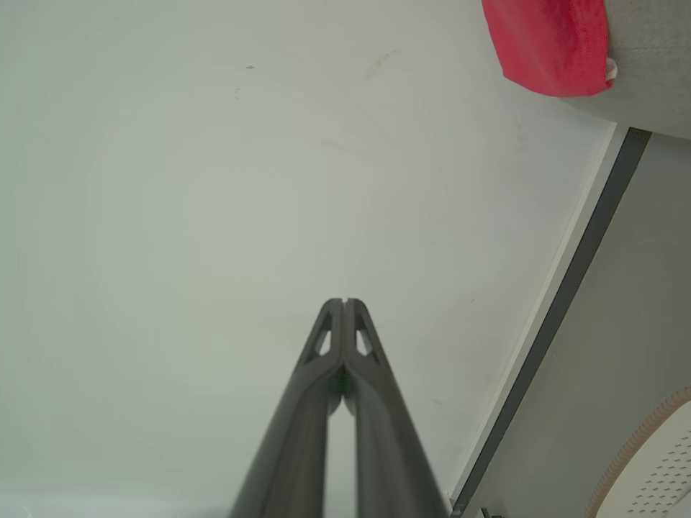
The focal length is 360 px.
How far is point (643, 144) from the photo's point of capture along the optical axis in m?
0.539

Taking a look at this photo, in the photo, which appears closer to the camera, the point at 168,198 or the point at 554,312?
the point at 168,198

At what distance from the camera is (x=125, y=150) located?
1.649ft

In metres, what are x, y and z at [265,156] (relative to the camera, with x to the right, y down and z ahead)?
(-0.117, -0.148, 0.521)

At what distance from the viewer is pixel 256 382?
715 mm

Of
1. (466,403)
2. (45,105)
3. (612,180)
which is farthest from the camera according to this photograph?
(466,403)

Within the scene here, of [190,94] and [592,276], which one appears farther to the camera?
[592,276]

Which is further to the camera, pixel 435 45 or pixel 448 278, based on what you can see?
pixel 448 278

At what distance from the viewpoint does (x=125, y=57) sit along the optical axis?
45.4 cm

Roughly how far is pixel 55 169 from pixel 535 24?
0.604 meters

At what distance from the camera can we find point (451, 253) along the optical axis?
0.610 metres

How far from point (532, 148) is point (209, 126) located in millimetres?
473

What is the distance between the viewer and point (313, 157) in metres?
0.526

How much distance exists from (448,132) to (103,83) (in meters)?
0.469

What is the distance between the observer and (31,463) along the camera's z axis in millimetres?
781

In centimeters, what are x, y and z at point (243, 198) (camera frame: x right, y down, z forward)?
(-15.6, -9.2, 54.5)

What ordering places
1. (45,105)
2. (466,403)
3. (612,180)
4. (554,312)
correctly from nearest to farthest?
1. (45,105)
2. (612,180)
3. (554,312)
4. (466,403)

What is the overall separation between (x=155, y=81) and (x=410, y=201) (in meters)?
0.388

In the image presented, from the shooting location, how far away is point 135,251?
570 millimetres

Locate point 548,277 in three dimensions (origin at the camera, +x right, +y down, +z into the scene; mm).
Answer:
(376, 33, 643)

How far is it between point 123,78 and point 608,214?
76.0 centimetres

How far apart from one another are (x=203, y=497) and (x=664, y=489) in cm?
99.0

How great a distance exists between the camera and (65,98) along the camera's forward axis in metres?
0.466
